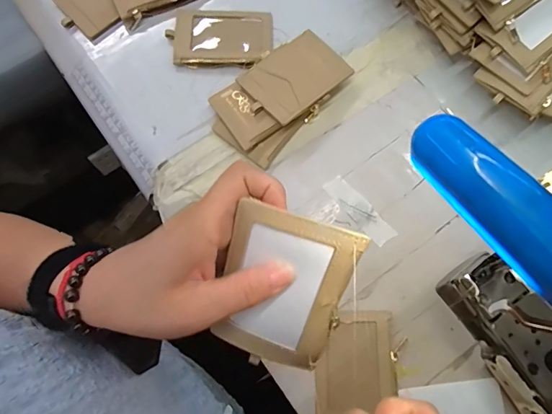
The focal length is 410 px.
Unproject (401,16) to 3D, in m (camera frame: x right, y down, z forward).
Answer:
(0.151, -0.229, 0.497)

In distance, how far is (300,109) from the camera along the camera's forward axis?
16.89 inches

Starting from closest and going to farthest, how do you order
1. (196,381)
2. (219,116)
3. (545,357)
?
(545,357) < (196,381) < (219,116)

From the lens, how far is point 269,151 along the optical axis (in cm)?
44.0

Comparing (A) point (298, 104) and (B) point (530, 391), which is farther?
(A) point (298, 104)

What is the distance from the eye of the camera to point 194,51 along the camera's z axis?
46.9 cm

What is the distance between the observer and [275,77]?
1.443 ft

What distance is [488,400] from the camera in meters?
0.390

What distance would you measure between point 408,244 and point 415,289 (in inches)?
1.79

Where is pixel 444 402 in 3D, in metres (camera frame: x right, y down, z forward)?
(0.158, 0.183, 0.387)

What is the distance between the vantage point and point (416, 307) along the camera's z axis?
41.2 centimetres

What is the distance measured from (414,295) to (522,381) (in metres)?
0.153

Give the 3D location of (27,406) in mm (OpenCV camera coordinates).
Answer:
(-140, 112, 233)

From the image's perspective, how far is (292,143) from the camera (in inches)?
17.76

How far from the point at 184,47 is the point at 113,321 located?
33.9cm

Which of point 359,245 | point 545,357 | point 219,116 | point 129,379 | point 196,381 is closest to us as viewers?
point 359,245

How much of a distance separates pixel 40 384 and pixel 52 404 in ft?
0.048

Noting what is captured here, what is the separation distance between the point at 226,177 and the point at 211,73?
275 millimetres

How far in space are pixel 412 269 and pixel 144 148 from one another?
0.311 metres

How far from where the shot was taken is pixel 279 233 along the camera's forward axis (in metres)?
0.234

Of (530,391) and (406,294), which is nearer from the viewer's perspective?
(530,391)

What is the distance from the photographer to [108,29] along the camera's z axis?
1.563 ft

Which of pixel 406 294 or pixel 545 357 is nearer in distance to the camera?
pixel 545 357
